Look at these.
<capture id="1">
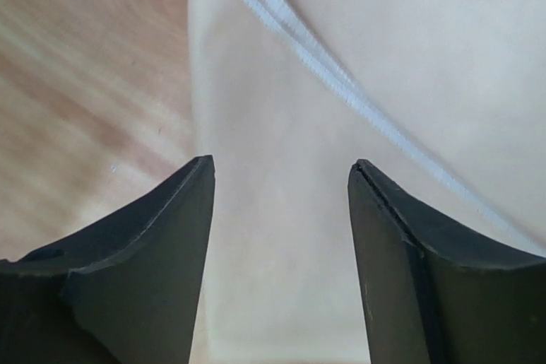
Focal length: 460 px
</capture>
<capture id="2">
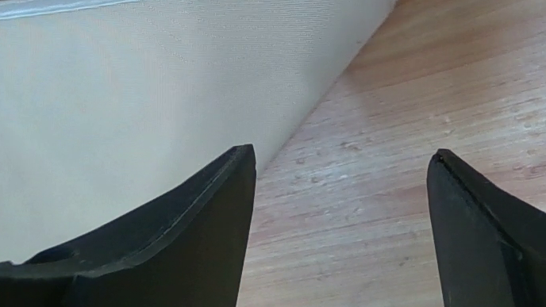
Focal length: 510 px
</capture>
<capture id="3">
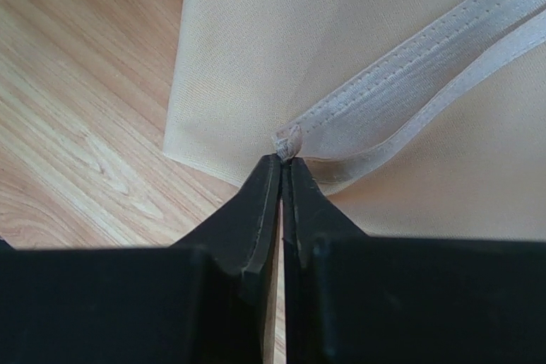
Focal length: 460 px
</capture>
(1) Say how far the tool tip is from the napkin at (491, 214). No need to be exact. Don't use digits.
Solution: three inches
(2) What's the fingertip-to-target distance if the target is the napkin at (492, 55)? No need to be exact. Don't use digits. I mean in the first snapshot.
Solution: seven inches
